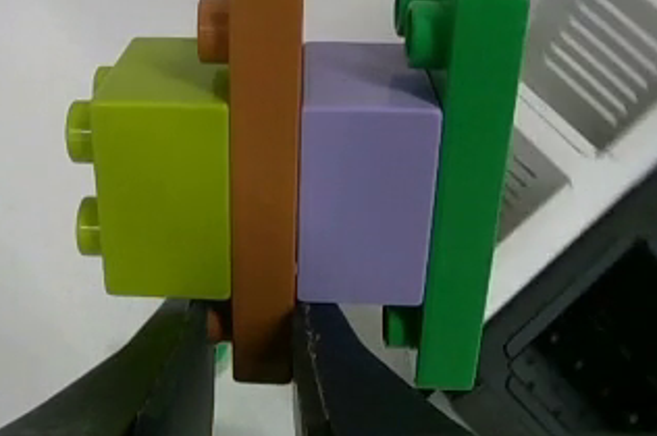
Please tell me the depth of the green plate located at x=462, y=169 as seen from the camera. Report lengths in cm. About 11.5 cm
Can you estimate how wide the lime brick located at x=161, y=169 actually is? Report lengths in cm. About 1.9 cm
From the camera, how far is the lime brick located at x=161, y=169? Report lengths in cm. About 11.6 cm
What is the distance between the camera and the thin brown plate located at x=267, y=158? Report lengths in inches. About 4.5 in
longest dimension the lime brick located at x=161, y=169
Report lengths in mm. About 42 mm
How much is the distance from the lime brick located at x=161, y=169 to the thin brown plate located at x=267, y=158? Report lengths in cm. About 1.5 cm
